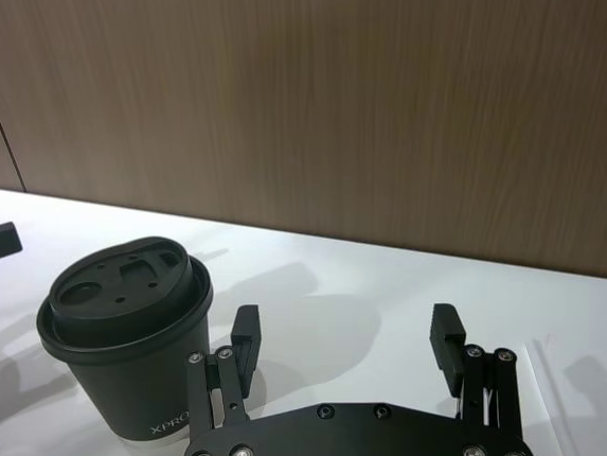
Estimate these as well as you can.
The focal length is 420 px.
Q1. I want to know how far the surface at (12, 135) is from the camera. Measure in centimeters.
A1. 57.0 centimeters.

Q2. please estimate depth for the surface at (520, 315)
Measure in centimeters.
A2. 33.9 centimeters.

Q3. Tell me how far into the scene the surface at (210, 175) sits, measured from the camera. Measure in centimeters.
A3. 48.3 centimeters.

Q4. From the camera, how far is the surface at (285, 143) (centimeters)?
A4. 43.0 centimeters.

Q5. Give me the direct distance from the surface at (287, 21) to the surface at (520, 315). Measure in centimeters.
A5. 32.6 centimeters.

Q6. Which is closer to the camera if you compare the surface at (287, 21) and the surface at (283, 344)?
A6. The surface at (283, 344).

